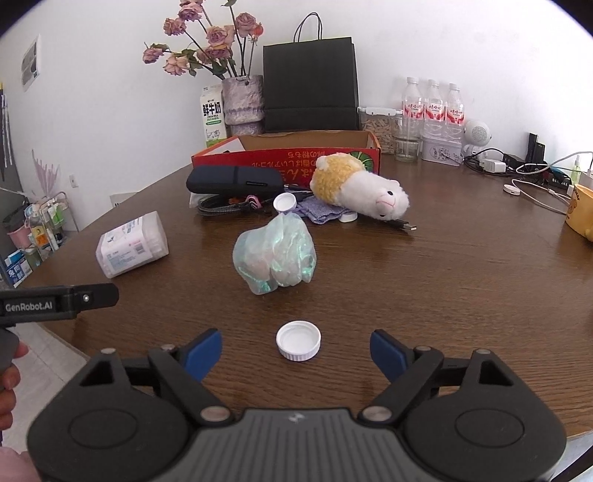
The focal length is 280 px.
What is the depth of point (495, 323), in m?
0.183
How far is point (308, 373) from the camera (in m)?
0.170
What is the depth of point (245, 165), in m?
0.436
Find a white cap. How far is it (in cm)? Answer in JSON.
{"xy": [297, 339], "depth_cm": 18.7}
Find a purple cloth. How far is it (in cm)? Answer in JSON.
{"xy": [311, 208], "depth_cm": 34.5}
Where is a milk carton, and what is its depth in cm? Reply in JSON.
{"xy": [213, 116], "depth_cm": 74.0}
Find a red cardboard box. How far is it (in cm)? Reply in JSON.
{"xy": [293, 153], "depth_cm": 41.1}
